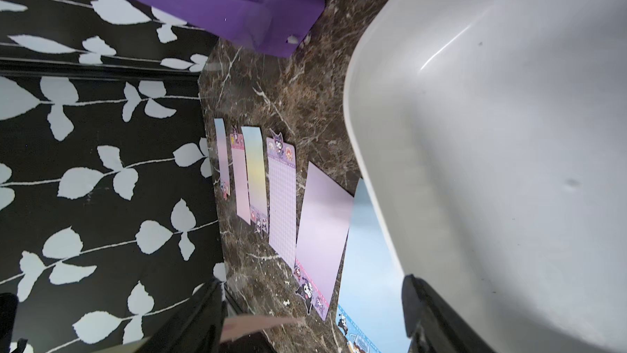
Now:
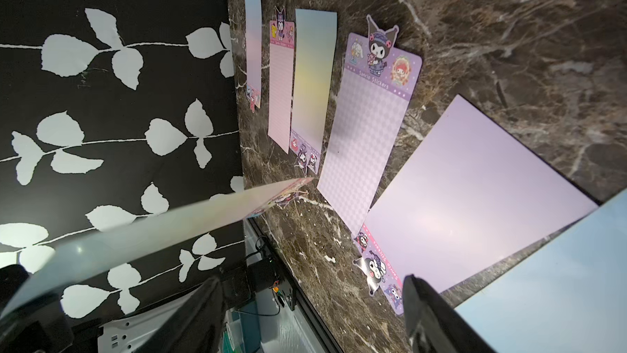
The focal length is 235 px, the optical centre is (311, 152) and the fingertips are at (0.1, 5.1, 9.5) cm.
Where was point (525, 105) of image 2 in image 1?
[327, 160]
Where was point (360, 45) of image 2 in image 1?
[271, 143]
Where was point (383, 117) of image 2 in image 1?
[288, 181]
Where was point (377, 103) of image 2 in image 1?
[285, 173]
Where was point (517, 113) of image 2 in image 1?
[326, 164]
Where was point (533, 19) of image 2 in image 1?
[319, 125]
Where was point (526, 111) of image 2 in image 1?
[328, 163]
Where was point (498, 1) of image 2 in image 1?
[309, 118]
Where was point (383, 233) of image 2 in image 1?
[305, 258]
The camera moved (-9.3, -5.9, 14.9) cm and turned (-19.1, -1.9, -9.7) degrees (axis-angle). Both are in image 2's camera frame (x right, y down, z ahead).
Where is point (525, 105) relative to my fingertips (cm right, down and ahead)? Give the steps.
Match in image 1: (327, 160)
Lens distortion: small
With the camera's turn undone = (327, 160) rotated by (19.1, 1.9, 9.7) degrees = (341, 83)
Disparity in x = 341 - 525 = -184 px
Pixels from centre = 341 - 311 = 30 px
Depth = (focal length × move right - pixels from centre × move ahead) / disparity = (235 × (-9.3) - 30 × 14.9) / (-184) = (-2185.5 - 447) / (-184) = -2632.5 / (-184) = 14.3 cm
Right of the camera ≈ 13.0 cm
Down from the camera ≈ -2.7 cm
From the fingertips = (right, down, depth) - fingertips = (13.0, -2.7, 14.3) - (0.1, 5.1, 9.5) = (12.9, -7.8, 4.8) cm
If I closed now, would that point be between the fingertips? no
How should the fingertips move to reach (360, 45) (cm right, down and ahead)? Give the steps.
Match in image 1: (271, 143)
Lens distortion: small
With the camera's turn undone = (271, 143) rotated by (19.1, 1.9, 9.7) degrees = (285, 54)
Disparity in x = 285 - 360 = -75 px
Pixels from centre = 285 - 311 = -26 px
Depth = (focal length × move right - pixels from centre × move ahead) / disparity = (235 × (-9.3) - (-26) × 14.9) / (-75) = (-2185.5 - (-387.4)) / (-75) = -1798.1 / (-75) = 24.0 cm
Right of the camera ≈ 5.0 cm
Down from the camera ≈ -10.2 cm
From the fingertips = (right, down, depth) - fingertips = (5.0, -10.2, 24.0) - (0.1, 5.1, 9.5) = (4.9, -15.3, 14.5) cm
If I closed now, would that point be between the fingertips? no
